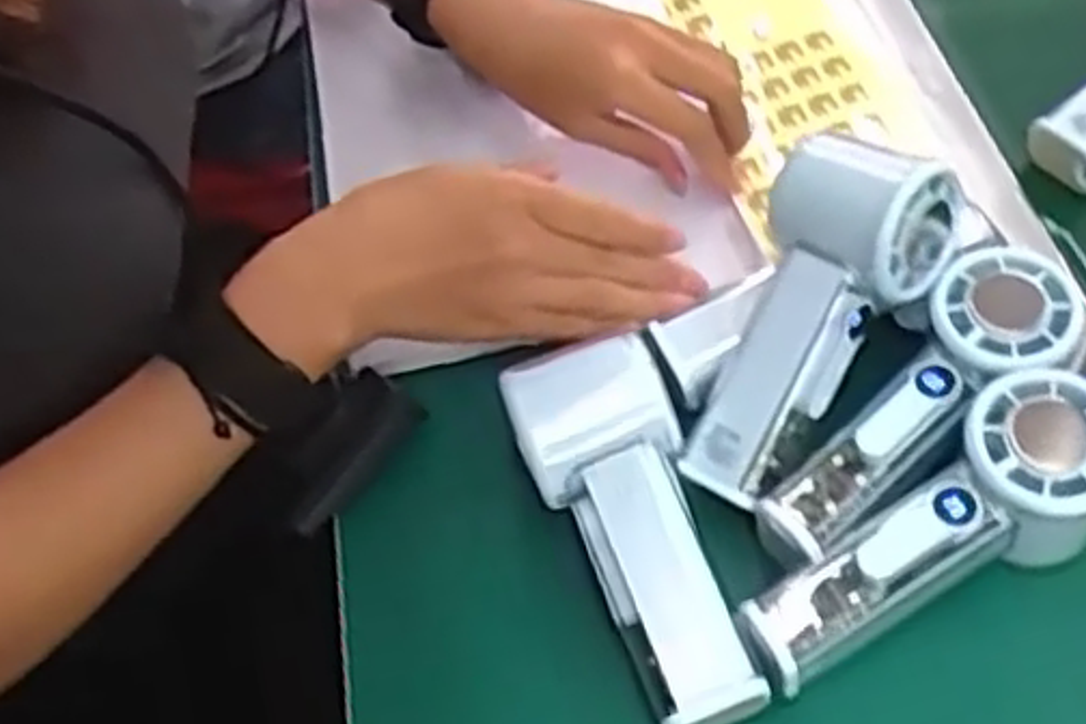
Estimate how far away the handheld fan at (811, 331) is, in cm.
49.7
